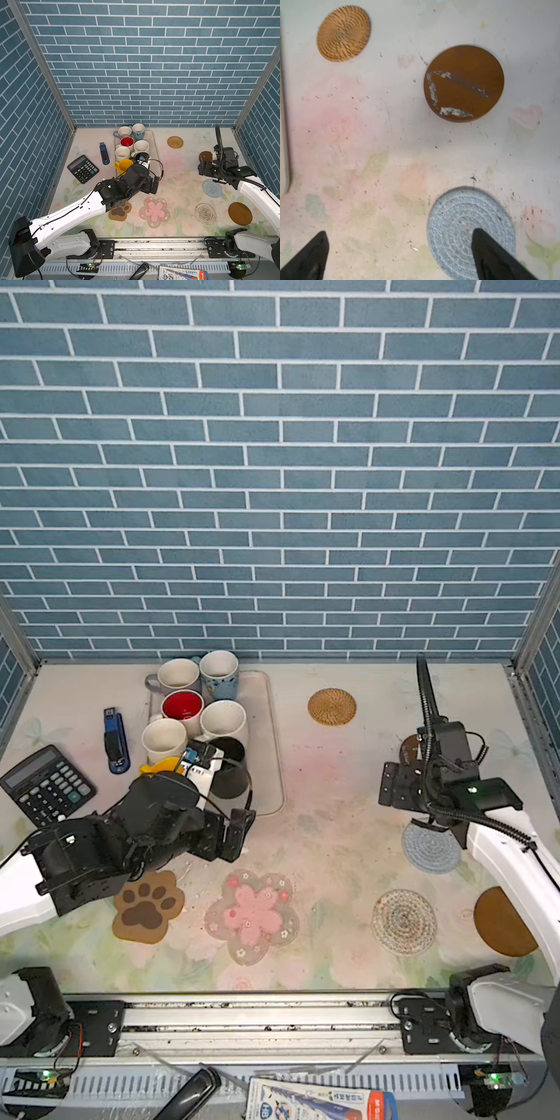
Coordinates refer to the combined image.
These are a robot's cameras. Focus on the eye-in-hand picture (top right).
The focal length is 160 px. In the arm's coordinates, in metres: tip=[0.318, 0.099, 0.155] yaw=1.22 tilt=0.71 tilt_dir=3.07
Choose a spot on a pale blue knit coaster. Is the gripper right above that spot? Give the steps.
Pale blue knit coaster: pixel (458, 219)
Going straight down, the gripper lands at: (420, 204)
Offset right in the image ≈ 0.050 m
Offset up in the image ≈ -0.016 m
Image right, in the arm's axes = (cos(yaw), sin(yaw)) = (cos(1.22), sin(1.22)) = (0.344, 0.939)
Image up, in the arm's axes = (-sin(yaw), cos(yaw)) = (-0.939, 0.344)
Move = offset right · image right + offset up · image up = 0.050 · (0.344, 0.939) + (-0.016) · (-0.939, 0.344) = (0.032, 0.041) m
Goal = tip + move = (0.318, 0.099) + (0.032, 0.041) = (0.350, 0.140) m
Distance to move = √(0.032² + 0.041²) = 0.052 m
Lined up (within 0.02 m)? 0.052 ≥ 0.02, so no
